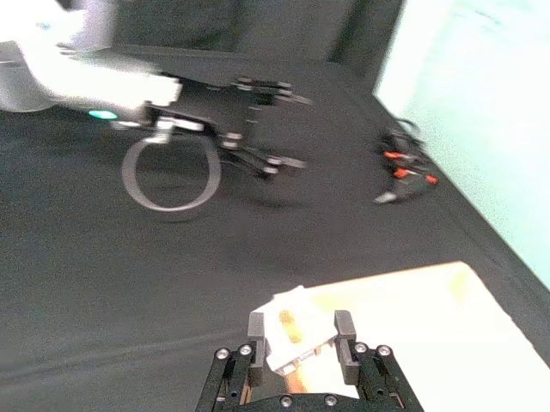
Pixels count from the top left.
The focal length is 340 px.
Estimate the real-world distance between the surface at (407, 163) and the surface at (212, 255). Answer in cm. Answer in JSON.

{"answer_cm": 28.9}

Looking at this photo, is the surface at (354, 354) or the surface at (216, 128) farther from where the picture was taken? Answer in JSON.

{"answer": "surface at (216, 128)"}

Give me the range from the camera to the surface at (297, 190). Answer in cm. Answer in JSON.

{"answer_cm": 42.3}

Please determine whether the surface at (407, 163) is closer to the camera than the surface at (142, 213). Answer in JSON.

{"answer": false}

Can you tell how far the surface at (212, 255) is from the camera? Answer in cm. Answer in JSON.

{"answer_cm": 33.3}

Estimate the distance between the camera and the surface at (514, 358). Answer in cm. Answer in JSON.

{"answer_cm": 29.0}

